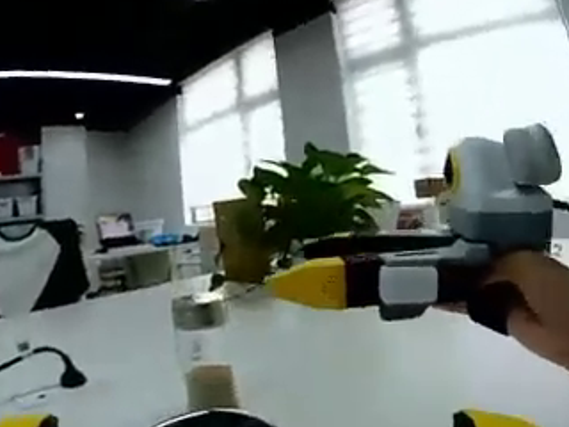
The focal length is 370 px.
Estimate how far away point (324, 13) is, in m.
2.534
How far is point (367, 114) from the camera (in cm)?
249.8
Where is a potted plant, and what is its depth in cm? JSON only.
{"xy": [320, 196], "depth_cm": 87.4}
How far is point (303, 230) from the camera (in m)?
0.908
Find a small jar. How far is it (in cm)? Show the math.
Position in the image: (198, 312)
Edges: (178, 355), (228, 348)
Apparent span = √((228 - 178)² + (355 - 348)²) = 50 px
Physical span ≈ 4.8 cm
Depth = focal length · physical span / apparent span = 370 · 4.8 / 50 = 35.5 cm
